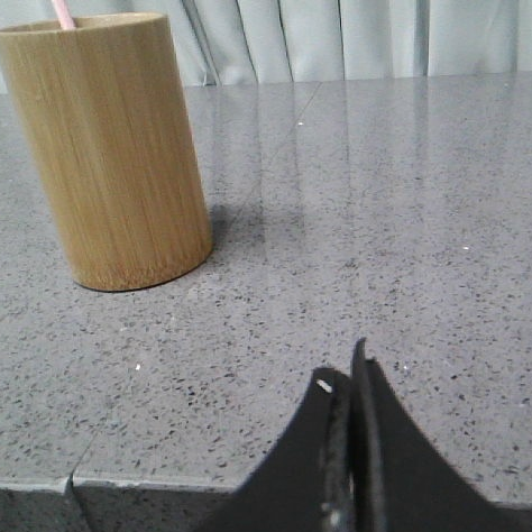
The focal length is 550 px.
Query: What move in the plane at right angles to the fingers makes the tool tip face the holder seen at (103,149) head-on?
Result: Lining up the fingers on the holder seen at (103,149) means moving them 11.4 centimetres left and 2.6 centimetres up.
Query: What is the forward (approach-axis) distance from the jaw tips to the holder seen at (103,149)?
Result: The fingertips would draw even with the holder seen at (103,149) after a forward move of 16.4 centimetres.
